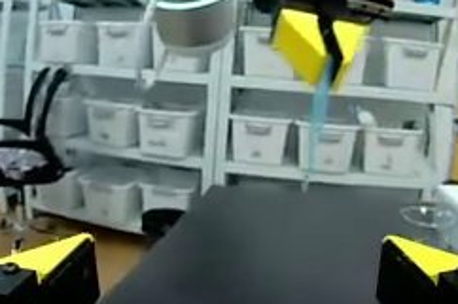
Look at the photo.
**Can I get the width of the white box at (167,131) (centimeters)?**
Around 28 centimeters across.

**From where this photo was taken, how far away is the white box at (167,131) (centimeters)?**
I'd estimate 191 centimeters.

